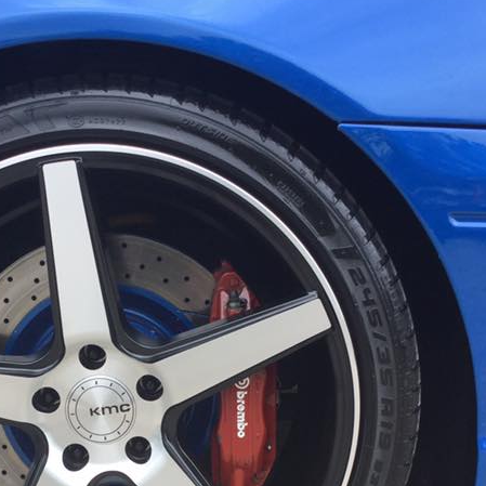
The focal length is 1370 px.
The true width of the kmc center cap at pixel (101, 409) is 0.07 m.
